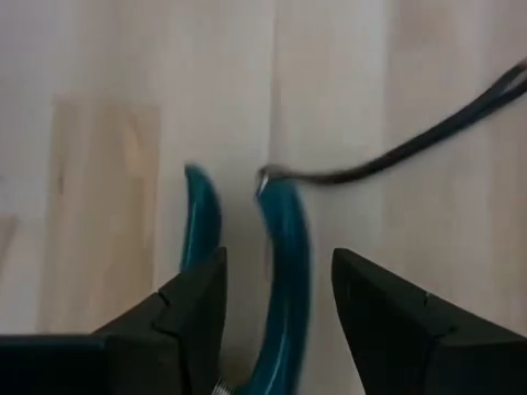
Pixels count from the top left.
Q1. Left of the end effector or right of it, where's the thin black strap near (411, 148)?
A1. I'd say right.

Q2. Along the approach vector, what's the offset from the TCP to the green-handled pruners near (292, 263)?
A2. Around 12 mm forward.

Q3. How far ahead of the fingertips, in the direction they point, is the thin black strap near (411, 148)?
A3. 44 mm along the approach axis.

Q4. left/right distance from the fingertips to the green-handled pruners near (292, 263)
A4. Something like 5 mm right.

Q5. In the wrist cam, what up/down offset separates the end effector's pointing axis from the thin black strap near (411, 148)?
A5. Just 27 mm up.

